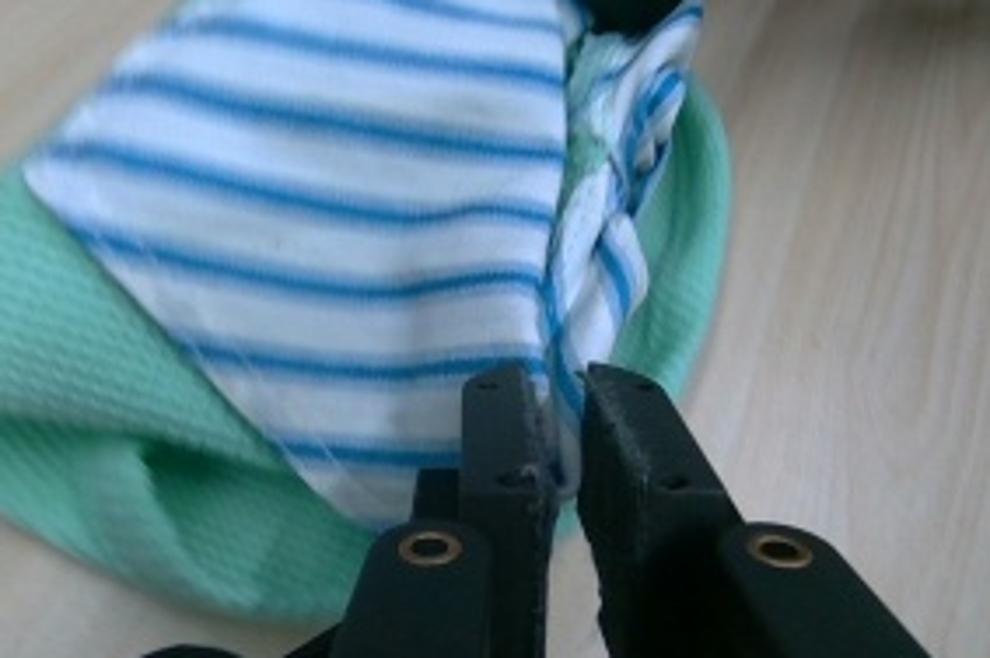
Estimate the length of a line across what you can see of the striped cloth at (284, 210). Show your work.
True size ≈ 10.6 cm
Opposite edges: (30, 160), (644, 282)
Size in the image = √((644 − 30)² + (282 − 160)²) = 626 px
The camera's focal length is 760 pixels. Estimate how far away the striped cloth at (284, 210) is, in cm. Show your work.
Depth = focal length × true size ÷ size in the image = 760 × 10.6 ÷ 626 = 12.9 cm
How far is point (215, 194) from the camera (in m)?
0.117
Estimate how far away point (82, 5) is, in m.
0.189
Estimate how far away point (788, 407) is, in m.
0.168
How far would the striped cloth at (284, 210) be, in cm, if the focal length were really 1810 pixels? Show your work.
Depth = focal length × true size ÷ size in the image = 1810 × 10.6 ÷ 626 = 30.6 cm
